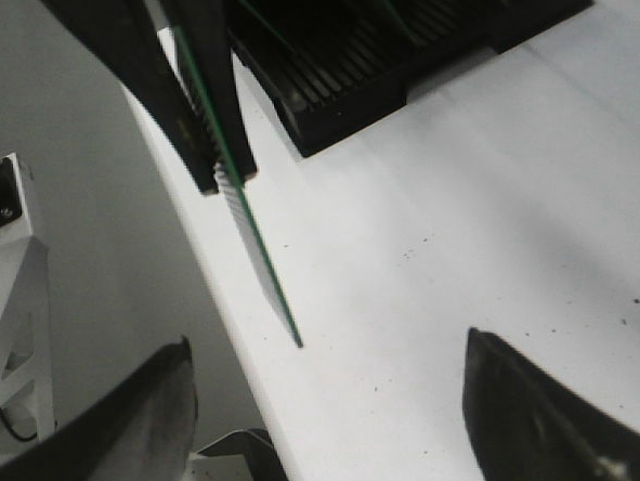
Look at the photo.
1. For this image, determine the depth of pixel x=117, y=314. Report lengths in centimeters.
about 121.9 centimeters
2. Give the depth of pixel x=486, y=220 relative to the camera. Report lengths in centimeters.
about 34.8 centimeters
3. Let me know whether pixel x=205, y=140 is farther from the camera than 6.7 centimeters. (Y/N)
Y
